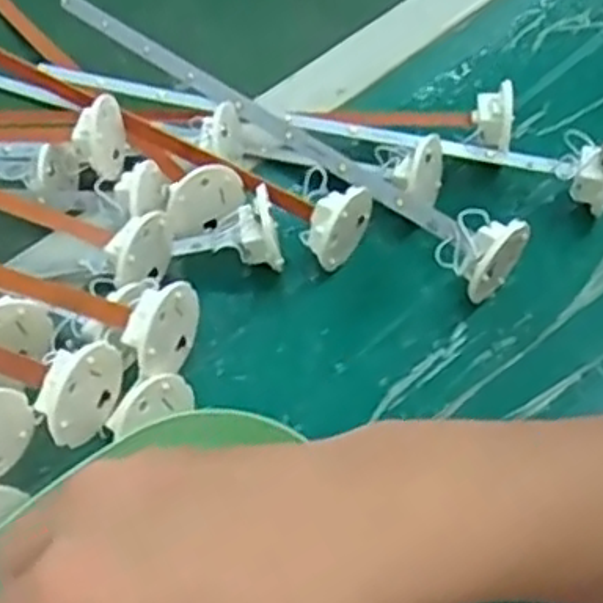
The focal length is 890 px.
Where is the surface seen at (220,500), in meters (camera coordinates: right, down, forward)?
(-0.021, 0.053, 0.233)

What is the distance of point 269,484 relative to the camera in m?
0.24

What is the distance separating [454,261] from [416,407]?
71mm

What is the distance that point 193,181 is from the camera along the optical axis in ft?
1.31

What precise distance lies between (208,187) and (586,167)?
0.17m

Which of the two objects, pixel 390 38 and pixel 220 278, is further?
pixel 390 38

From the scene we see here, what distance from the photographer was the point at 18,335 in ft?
1.15

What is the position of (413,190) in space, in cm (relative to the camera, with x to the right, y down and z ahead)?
(5.1, -5.0, 40.6)

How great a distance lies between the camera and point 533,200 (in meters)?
0.44

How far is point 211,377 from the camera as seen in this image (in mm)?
369

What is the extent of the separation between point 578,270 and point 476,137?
82 millimetres

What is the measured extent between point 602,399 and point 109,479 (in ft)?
0.70

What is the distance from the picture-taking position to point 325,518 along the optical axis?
0.23 metres

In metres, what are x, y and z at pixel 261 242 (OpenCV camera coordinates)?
(-0.017, -0.025, 0.384)

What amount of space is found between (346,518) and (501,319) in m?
0.18

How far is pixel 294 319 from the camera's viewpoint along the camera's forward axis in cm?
39.2

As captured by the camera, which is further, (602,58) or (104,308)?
(602,58)

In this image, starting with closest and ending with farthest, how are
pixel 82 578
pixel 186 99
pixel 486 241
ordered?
pixel 82 578
pixel 486 241
pixel 186 99

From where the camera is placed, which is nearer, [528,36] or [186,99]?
[186,99]

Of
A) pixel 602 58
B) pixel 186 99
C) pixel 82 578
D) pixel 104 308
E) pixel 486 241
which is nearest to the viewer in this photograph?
pixel 82 578

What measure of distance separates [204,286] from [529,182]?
0.551 ft

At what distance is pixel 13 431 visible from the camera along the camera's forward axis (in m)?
0.31

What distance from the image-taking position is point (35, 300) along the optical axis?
348mm
